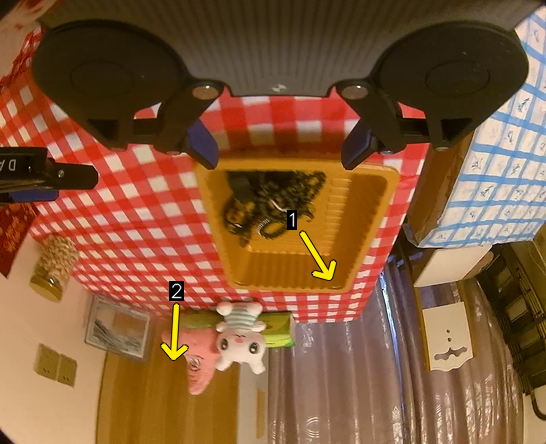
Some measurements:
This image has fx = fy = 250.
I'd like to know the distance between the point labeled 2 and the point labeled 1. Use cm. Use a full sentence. The actual distance between the point labeled 2 and the point labeled 1 is close to 60.4cm.
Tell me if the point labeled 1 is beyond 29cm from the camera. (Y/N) Y
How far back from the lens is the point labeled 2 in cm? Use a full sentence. The point labeled 2 appears at a camera distance of 70.4cm.
